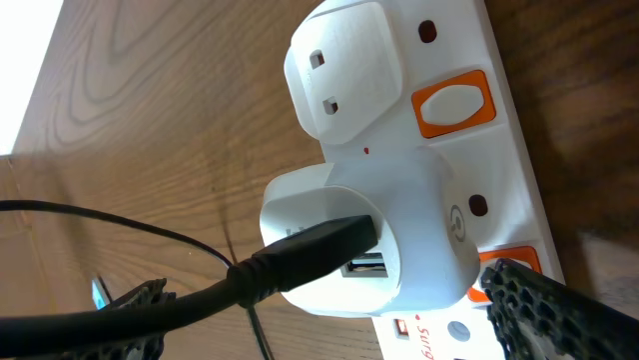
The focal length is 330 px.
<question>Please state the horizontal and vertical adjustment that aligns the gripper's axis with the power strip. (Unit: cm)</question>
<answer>right by 2.4 and up by 6.0</answer>
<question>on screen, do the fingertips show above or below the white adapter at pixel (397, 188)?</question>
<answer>below</answer>
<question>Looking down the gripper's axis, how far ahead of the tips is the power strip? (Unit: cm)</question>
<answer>3.6</answer>
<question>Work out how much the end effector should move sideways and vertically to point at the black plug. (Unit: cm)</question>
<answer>left by 0.1 and up by 3.0</answer>
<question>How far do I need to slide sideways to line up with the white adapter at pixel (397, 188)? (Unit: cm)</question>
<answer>right by 2.0</answer>
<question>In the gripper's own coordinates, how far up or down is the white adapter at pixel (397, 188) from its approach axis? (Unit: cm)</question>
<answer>up by 3.6</answer>
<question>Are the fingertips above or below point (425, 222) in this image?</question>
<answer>below</answer>
